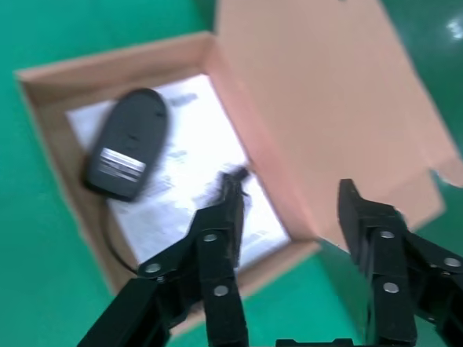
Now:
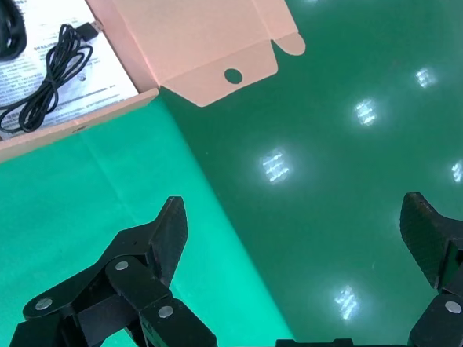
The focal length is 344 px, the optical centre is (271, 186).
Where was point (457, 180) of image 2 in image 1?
out of view
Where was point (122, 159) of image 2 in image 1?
[271, 318]
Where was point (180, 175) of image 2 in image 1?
[329, 331]
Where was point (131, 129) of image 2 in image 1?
[280, 280]
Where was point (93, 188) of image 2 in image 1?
out of view
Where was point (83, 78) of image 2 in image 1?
hidden
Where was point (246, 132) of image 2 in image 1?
hidden
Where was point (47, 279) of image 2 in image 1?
out of view
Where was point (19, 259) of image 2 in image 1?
out of view
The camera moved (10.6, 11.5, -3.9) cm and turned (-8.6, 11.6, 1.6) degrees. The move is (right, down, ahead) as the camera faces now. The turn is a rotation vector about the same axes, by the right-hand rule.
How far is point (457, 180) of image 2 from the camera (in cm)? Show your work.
Match in image 1: out of view, so can't triangulate
Depth by eye ≈ 82.8 cm
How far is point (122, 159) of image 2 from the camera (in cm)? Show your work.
Match in image 1: (271, 318)
Lens distortion: small
With the camera's turn undone = (271, 318) rotated by (8.6, -11.6, -1.6) degrees = (205, 264)
Disparity in y = 264 - 159 = 105 px
Pixels from centre = 264 - 186 = 78 px
Depth = (focal length * move down - pixels from centre * move ahead) / disparity = (344 * 11.5 - 78 * (-3.9)) / 105 = (3956 - (-304.2)) / 105 = 4260.2 / 105 = 40.6 cm
